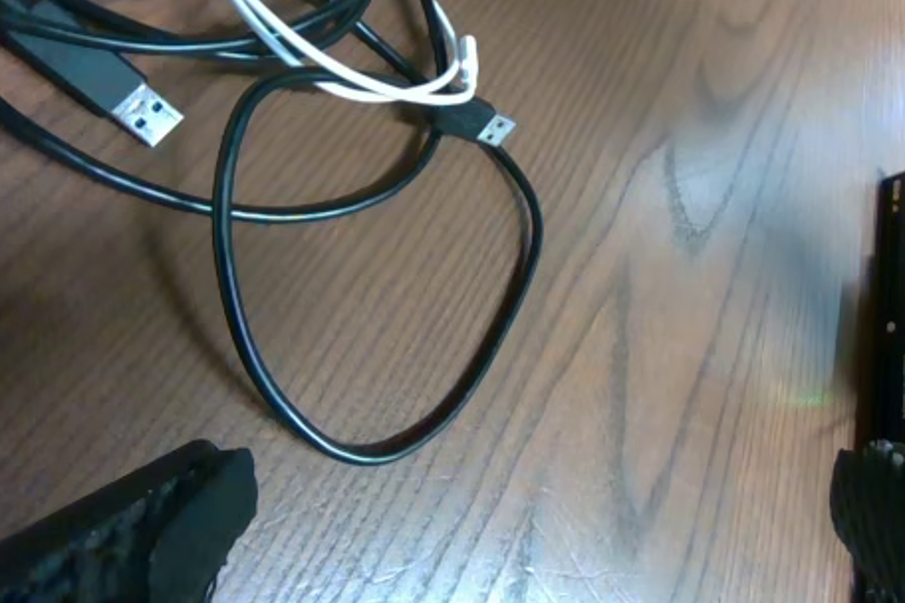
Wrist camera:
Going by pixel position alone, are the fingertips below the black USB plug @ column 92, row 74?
yes
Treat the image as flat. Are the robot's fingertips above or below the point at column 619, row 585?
above
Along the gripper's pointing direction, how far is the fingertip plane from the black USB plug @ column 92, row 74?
9.6 centimeters
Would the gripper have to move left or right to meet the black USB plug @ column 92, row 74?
left
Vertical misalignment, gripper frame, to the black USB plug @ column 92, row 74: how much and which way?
4.1 centimeters up
